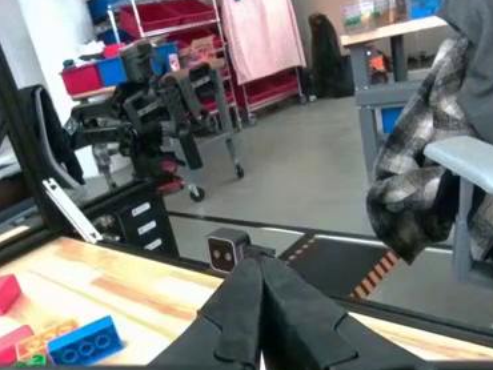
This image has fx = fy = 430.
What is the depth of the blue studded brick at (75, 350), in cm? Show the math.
Physical size ≈ 6.2 cm
Edge pixels: (52, 360), (116, 333)
Apparent size = √((116 − 52)² + (360 − 333)²) = 69 px
Distance from the camera = focal length × physical size ÷ apparent size = 430 × 6.2 ÷ 69 = 38.6 cm
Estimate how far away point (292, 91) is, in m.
4.56
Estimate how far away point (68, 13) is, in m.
3.54
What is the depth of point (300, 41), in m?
4.26
